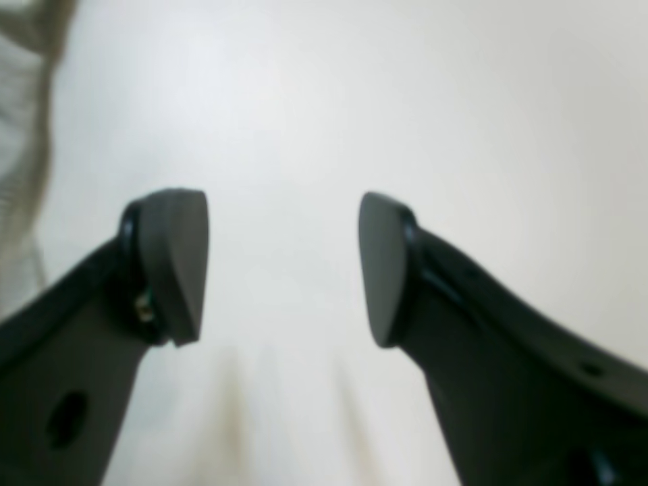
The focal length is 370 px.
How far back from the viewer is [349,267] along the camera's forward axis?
22.4 cm

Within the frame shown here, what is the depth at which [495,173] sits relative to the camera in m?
0.254

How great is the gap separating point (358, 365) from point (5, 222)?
20.9 centimetres

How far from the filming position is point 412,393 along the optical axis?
0.740 ft

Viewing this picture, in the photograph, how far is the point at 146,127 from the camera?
7.91 inches

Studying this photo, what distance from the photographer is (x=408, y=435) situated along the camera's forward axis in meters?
0.222

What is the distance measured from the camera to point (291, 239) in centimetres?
21.7

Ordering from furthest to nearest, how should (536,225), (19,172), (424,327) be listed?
(536,225)
(19,172)
(424,327)

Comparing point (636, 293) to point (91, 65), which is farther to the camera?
point (636, 293)

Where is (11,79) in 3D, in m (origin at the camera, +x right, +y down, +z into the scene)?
(-0.169, -0.089, 0.181)

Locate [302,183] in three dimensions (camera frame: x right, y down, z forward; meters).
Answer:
(-0.013, -0.036, 0.221)

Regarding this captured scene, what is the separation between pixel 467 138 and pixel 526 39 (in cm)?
8.9

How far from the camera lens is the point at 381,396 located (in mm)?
221

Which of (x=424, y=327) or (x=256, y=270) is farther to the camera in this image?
(x=256, y=270)

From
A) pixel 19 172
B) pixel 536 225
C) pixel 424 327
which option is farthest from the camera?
pixel 536 225

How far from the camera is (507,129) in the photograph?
0.259 m

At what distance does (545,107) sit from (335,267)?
184 millimetres

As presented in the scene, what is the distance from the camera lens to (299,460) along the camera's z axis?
0.206 m

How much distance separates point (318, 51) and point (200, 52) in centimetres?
7.2

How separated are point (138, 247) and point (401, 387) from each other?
190 millimetres

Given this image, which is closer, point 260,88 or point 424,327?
point 424,327

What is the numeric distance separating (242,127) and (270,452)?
186mm

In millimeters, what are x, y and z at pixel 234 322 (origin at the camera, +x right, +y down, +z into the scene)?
(-51, 45, 204)
